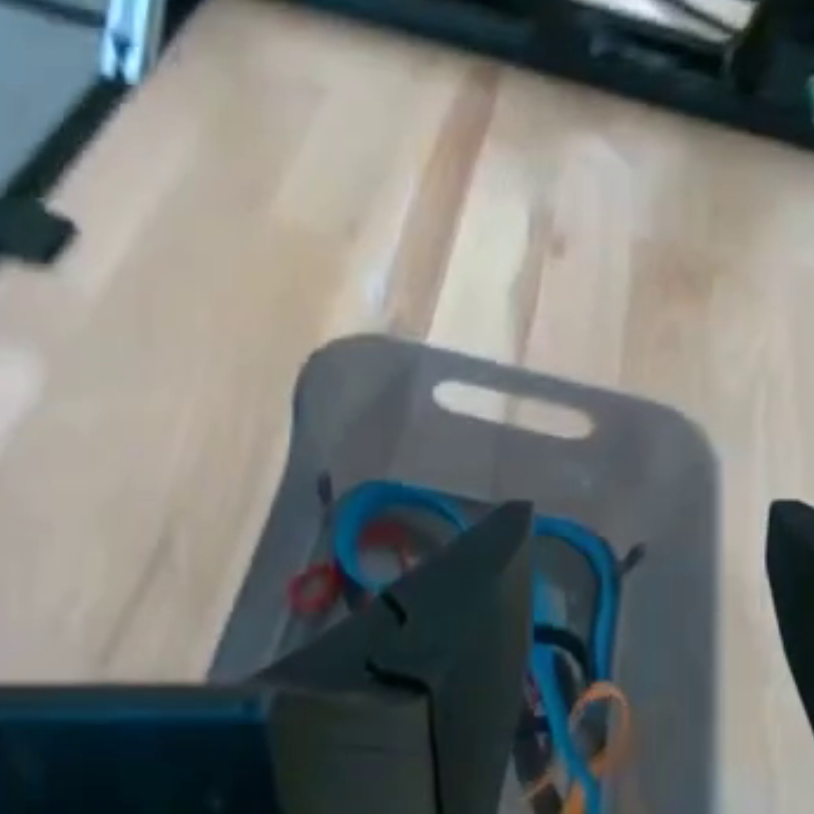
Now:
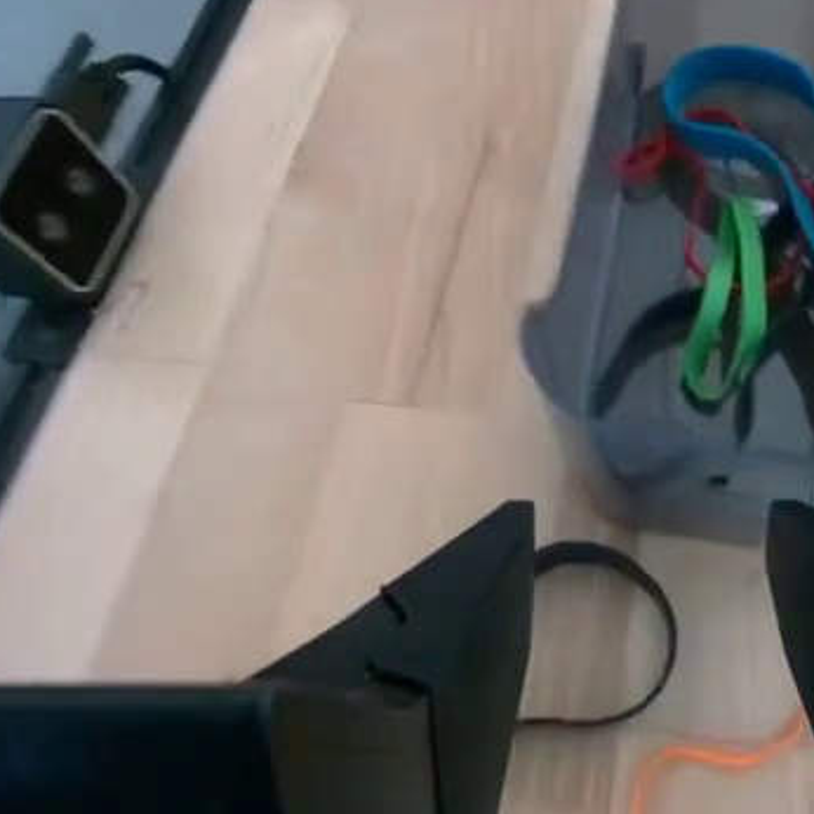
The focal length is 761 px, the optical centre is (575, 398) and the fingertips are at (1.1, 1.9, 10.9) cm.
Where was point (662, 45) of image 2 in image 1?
[351, 468]
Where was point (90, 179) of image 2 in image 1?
out of view
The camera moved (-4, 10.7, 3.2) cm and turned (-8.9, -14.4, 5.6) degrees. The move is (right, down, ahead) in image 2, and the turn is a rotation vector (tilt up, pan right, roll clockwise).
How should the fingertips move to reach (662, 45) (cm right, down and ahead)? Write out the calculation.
Same point in image 1: (351, 468)
Lens distortion: small
With the camera's turn undone = (351, 468) rotated by (8.9, 14.4, -5.6) degrees = (551, 360)
Disparity in y = 360 - 45 = 315 px
Pixels from centre = 360 - 398 = -38 px
Depth = (focal length * move down - pixels from centre * move ahead) / disparity = (761 * 10.7 - (-38) * 3.2) / 315 = (8142.7 - (-121.6)) / 315 = 8264.3 / 315 = 26.2 cm
Right of the camera = (x - centre x) * depth / focal length = (662 - 575) * 26.2 / 761 = 3.0 cm
Down from the camera = (y - centre y) * depth / focal length = (45 - 398) * 26.2 / 761 = -12.2 cm
Offset = (right, down, depth) - fingertips = (3.0, -12.2, 26.2) - (1.1, 1.9, 10.9) = (1.9, -14.1, 15.3) cm
Is that point where the fingertips would close? no
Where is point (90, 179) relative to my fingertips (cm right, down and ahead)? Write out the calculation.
Same point in image 1: out of view, so can't triangulate
Depth ≈ 23.4 cm
Right of the camera ≈ -15.1 cm
Down from the camera ≈ -6.8 cm
Offset = (right, down, depth) - fingertips = (-15.1, -6.8, 23.4) - (1.1, 1.9, 10.9) = (-16.2, -8.7, 12.5) cm
Is that point where the fingertips would close? no
